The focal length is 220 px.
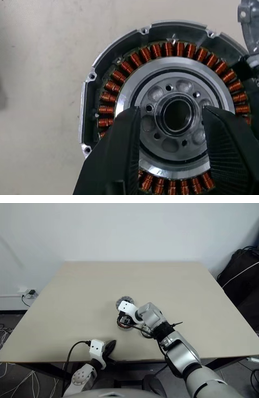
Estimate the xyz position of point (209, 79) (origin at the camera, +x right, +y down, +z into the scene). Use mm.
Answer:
(41, -9, 111)

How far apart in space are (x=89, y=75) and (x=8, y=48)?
6.6cm

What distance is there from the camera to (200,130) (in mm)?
107

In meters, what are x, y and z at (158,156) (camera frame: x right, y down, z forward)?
(0.014, 0.028, 0.106)

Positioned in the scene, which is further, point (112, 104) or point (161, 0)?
point (161, 0)

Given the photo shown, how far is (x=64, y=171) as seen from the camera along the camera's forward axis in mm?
129

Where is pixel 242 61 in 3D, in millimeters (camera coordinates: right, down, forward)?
(58, -19, 109)

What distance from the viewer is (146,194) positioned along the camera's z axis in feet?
0.350

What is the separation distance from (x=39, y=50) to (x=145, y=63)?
0.069 m

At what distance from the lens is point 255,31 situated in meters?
0.097

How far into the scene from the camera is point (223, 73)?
0.114m

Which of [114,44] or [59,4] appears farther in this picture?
[59,4]

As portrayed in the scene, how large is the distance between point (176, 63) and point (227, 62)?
0.030m

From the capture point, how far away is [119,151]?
0.214 feet

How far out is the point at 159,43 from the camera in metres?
0.117

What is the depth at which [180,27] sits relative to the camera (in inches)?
4.37

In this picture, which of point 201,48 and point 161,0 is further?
point 161,0

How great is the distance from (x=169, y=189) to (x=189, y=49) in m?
0.070

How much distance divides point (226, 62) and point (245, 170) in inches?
2.88

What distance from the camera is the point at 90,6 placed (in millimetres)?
142

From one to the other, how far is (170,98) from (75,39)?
0.072 meters
